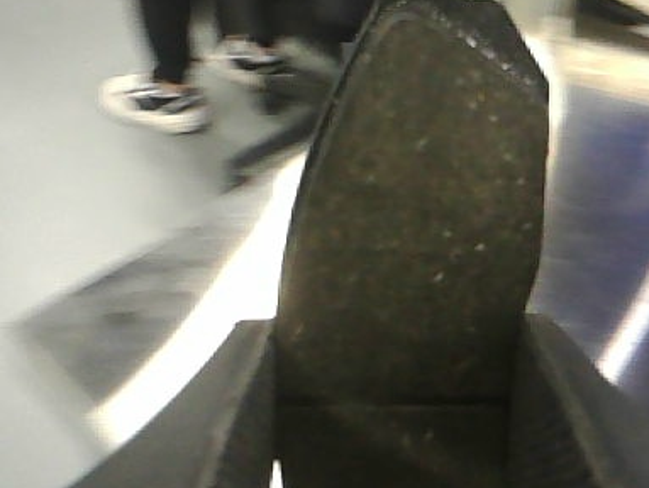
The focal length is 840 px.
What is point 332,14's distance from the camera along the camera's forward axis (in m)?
1.43

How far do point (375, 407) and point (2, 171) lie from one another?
1.98m

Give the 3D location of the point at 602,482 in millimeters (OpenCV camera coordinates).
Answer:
(25, 21, 75)

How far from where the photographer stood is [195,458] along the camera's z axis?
0.273ft

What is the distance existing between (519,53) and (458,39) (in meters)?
0.01

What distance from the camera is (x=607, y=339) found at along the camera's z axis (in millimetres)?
445

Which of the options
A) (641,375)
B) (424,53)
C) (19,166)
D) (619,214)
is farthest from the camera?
(19,166)

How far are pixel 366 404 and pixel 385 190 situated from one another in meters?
0.03

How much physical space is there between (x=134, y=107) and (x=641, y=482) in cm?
207.3

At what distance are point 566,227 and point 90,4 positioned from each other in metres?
2.40

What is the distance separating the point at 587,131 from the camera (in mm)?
592

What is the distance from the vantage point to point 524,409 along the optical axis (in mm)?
107

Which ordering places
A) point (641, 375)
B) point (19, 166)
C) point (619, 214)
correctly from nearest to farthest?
point (641, 375)
point (619, 214)
point (19, 166)

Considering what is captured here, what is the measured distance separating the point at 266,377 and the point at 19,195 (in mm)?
1892

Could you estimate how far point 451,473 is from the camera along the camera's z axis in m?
0.12

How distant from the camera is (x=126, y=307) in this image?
1.552 feet

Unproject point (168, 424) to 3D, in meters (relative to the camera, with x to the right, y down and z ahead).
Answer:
(-0.016, 0.019, 0.091)

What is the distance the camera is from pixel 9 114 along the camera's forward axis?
2137mm

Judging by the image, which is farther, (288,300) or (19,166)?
(19,166)

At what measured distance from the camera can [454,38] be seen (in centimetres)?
10.8

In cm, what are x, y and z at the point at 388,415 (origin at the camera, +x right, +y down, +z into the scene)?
(0.9, 2.4, 12.0)

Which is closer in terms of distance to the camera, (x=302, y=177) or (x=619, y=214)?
(x=302, y=177)

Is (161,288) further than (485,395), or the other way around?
(161,288)
